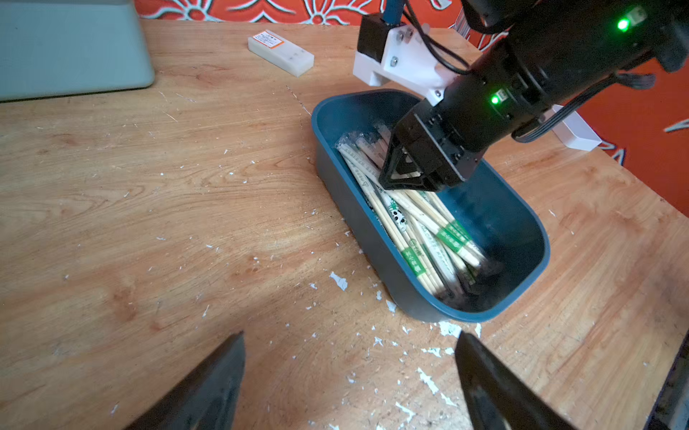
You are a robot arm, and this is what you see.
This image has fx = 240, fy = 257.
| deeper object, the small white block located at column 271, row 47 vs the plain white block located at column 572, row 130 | The plain white block. |
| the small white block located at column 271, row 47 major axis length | 103mm. |
